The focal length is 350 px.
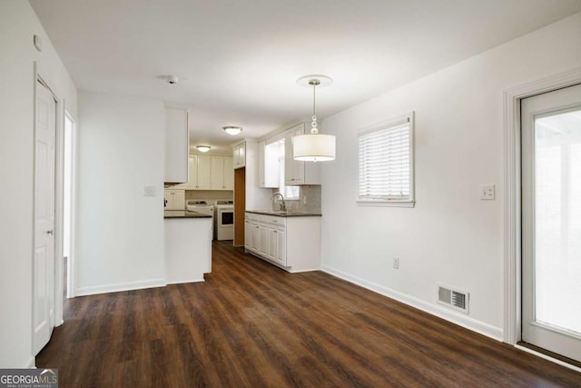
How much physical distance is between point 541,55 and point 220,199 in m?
8.79

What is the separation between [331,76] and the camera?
3.62 meters

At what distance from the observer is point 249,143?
7441 millimetres

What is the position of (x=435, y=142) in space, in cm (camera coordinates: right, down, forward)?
(144, -51, 350)

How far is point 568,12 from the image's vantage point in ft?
7.75

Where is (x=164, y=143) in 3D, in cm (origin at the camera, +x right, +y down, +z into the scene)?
(-167, -68, 468)

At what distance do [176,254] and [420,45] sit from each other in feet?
12.4

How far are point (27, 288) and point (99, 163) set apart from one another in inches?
90.9

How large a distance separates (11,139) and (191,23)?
1.37 meters

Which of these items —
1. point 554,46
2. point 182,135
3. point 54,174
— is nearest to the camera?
point 554,46

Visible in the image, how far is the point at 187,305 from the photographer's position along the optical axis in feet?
12.3

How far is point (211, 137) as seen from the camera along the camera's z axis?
736cm

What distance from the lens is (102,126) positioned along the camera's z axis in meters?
4.24

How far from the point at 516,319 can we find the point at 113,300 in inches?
155

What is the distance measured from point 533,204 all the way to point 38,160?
368 cm

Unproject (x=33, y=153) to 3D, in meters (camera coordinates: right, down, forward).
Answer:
(-1.67, -0.27, 2.29)

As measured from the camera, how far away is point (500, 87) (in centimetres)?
286

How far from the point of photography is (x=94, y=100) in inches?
166

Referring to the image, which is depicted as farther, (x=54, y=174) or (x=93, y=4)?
(x=54, y=174)

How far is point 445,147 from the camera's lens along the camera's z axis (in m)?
3.38

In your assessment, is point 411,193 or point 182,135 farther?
point 182,135

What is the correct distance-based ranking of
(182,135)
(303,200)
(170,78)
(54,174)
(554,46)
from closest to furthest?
(554,46)
(54,174)
(170,78)
(182,135)
(303,200)
